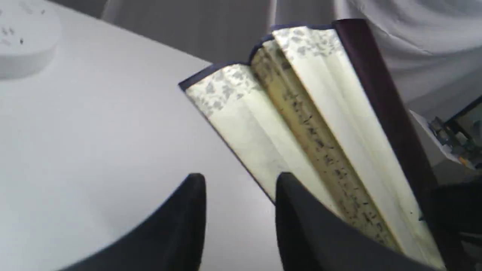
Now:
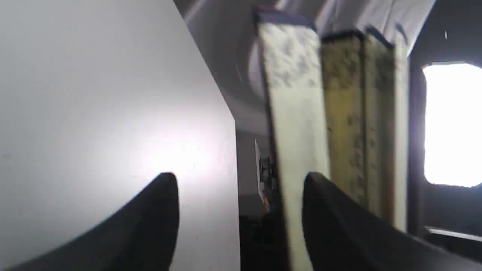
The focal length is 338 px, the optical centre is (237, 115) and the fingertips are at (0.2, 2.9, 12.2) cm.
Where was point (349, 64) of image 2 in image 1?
[265, 65]
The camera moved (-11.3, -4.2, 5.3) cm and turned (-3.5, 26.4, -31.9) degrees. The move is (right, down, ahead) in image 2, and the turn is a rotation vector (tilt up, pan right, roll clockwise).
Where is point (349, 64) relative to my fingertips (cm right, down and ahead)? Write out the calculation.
Match in image 1: (265, 65)
Lens distortion: small
With the camera's turn undone = (265, 65) rotated by (3.5, -26.4, 31.9) degrees = (142, 21)
Disparity in x = 142 - 349 = -207 px
Pixels from centre = 142 - 237 = -95 px
Depth = (focal length * move right - pixels from centre * move ahead) / disparity = (338 * (-11.3) - (-95) * 5.3) / (-207) = (-3819.4 - (-503.5)) / (-207) = -3315.9 / (-207) = 16.0 cm
Right of the camera = (x - centre x) * depth / focal length = (349 - 237) * 16.0 / 338 = 5.3 cm
Down from the camera = (y - centre y) * depth / focal length = (64 - 115) * 16.0 / 338 = -2.4 cm
Offset = (right, down, depth) - fingertips = (5.3, -2.4, 16.0) - (0.2, 2.9, 12.2) = (5.1, -5.3, 3.8) cm
Between the fingers? no
